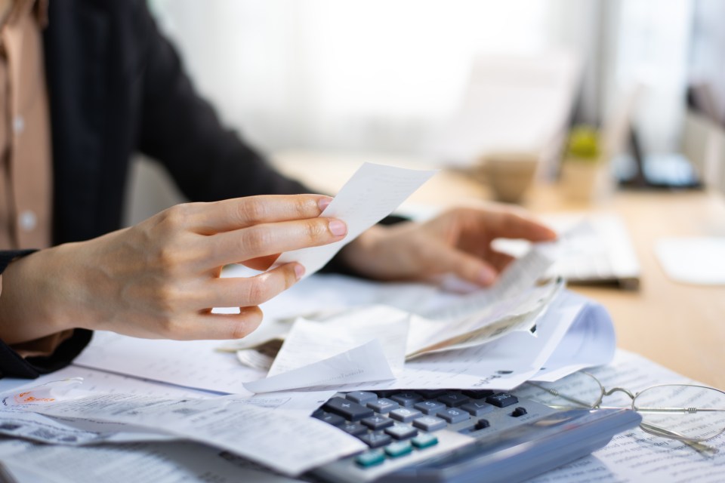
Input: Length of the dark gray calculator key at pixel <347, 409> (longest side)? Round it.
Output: Maybe 1 inch.
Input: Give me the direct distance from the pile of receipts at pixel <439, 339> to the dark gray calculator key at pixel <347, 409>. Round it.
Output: About 4 inches.
